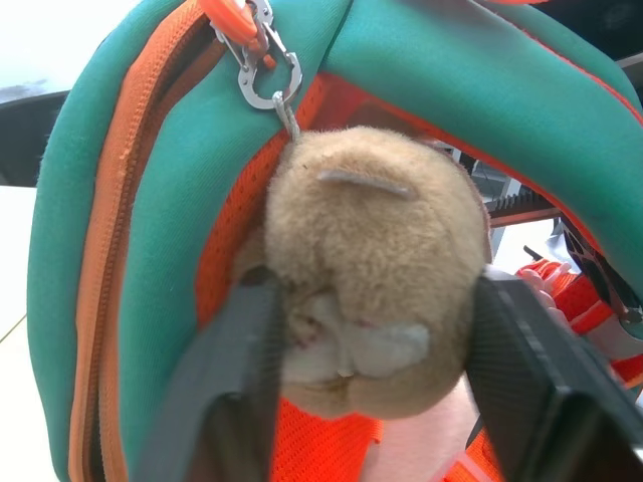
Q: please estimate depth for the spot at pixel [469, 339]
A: 8.4 centimeters, roughly.
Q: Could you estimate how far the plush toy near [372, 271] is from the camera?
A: Close to 7.8 centimeters.
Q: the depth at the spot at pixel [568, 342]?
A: Close to 6.5 centimeters.
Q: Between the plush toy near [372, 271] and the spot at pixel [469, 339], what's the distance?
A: Looks like 2.7 centimeters.
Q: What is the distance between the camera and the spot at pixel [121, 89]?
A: I'd say 9.4 centimeters.
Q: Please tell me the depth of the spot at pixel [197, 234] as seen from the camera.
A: Its depth is about 8.3 centimeters.
